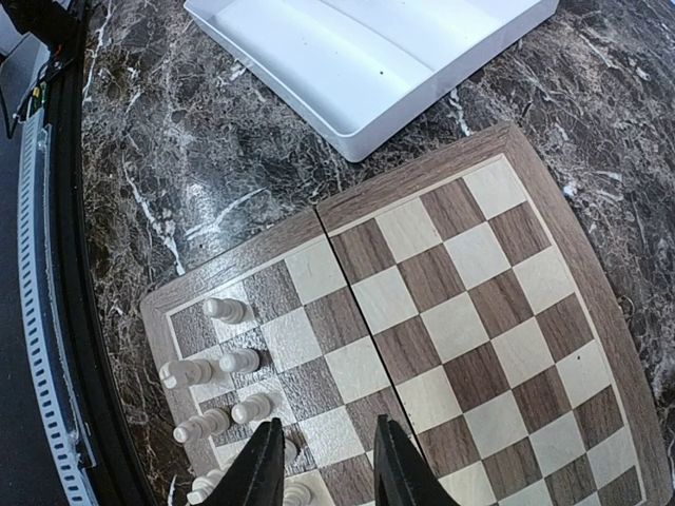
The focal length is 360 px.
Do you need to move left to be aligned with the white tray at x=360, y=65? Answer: no
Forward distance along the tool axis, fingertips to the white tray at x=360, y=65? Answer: Roughly 0.240 m.
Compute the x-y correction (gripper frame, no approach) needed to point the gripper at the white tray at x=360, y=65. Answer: 0.025 m to the right; 0.110 m up.
